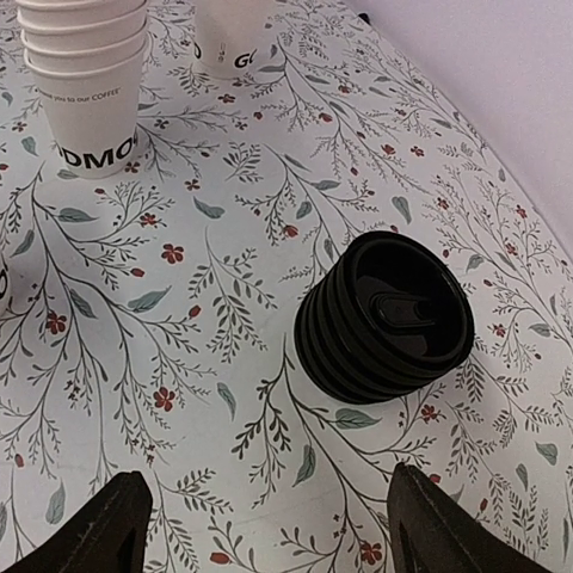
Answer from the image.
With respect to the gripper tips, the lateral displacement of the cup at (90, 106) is 11 centimetres to the left.
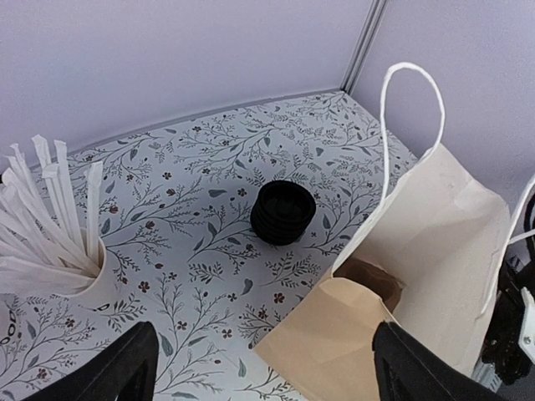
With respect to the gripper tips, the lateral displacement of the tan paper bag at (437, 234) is 20 centimetres to the right.
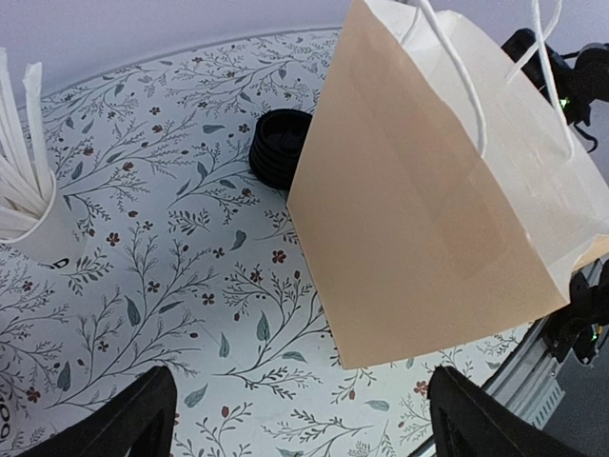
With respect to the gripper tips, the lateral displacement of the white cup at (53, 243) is 24 centimetres to the left.
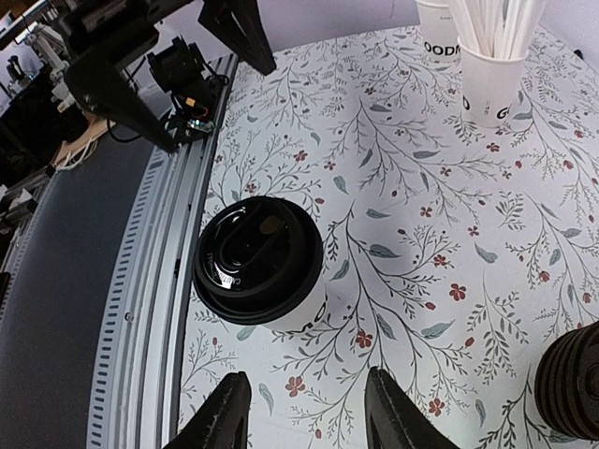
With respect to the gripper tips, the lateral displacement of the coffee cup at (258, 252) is 3 centimetres to the left.
